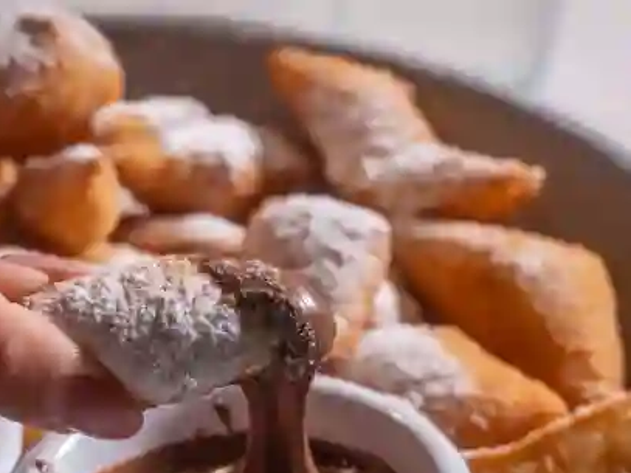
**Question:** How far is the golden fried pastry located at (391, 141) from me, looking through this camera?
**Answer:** About 16.9 in from the camera.

